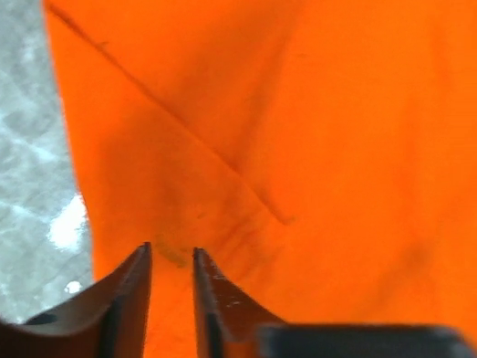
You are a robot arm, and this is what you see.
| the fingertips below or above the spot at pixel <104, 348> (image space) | above |
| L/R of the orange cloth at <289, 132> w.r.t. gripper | right |
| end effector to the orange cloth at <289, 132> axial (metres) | 0.061 |
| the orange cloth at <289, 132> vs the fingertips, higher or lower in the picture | higher |
